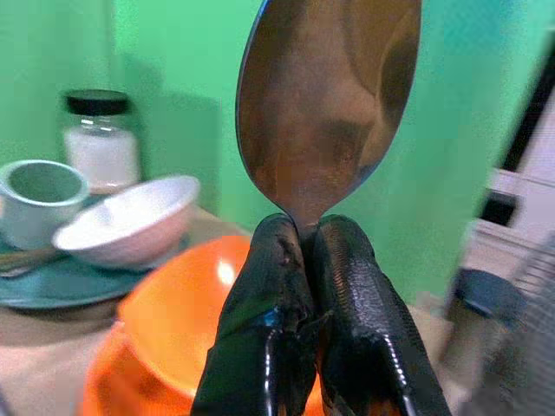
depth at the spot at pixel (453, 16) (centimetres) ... 26.2
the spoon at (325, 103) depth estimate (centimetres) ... 9.0
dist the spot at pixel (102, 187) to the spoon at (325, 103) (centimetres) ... 50.8
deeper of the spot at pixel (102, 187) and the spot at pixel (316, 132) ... spot at pixel (102, 187)
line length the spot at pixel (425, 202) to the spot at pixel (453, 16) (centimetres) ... 14.7
